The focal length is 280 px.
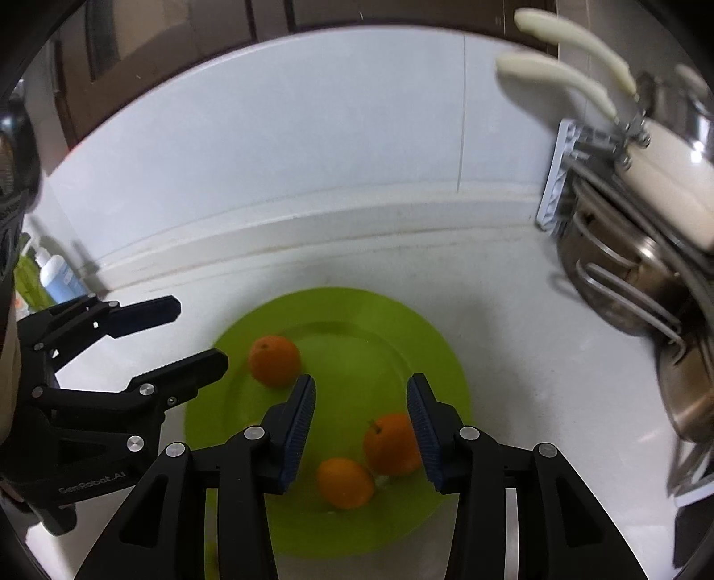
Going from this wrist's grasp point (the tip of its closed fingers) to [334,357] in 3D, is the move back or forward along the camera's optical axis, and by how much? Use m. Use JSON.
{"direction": "forward", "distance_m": 0.095}

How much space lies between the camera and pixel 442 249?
309mm

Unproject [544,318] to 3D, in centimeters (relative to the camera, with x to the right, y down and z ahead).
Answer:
(18.5, 1.2, 23.3)

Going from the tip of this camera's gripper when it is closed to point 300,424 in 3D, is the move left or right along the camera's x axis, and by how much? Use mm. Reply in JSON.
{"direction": "left", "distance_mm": 23}

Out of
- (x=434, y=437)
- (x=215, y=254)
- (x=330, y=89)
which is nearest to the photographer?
(x=434, y=437)

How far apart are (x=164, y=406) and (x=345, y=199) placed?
278mm

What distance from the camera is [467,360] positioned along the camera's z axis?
0.22 metres

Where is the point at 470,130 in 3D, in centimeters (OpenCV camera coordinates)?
(12.2, -19.7, 24.5)

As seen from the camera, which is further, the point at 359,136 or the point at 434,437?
the point at 359,136

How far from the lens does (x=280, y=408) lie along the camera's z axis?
9.5cm

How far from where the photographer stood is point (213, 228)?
0.31 metres

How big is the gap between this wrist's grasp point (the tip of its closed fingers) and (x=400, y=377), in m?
0.09

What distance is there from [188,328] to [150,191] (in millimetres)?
186

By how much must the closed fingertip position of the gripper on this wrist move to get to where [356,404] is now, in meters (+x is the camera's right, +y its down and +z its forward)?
(-0.005, 0.037, 0.068)

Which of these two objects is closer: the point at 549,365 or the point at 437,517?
the point at 437,517

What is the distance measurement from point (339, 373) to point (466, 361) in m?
0.11

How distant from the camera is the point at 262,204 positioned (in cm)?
29.8

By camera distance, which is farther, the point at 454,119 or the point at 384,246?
the point at 384,246

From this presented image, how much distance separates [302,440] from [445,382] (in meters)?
0.13

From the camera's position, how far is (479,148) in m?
0.26

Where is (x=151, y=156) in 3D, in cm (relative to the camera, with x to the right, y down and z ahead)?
(-24.8, -17.7, 21.7)

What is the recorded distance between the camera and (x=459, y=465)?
6.8 centimetres

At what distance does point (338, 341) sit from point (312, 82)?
0.825 ft

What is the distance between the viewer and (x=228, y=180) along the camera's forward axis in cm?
26.7

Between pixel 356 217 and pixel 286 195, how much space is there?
0.09 meters

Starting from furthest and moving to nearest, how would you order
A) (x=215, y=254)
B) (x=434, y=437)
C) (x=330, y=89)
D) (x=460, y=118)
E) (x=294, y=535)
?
1. (x=215, y=254)
2. (x=460, y=118)
3. (x=330, y=89)
4. (x=294, y=535)
5. (x=434, y=437)

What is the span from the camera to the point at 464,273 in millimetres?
281
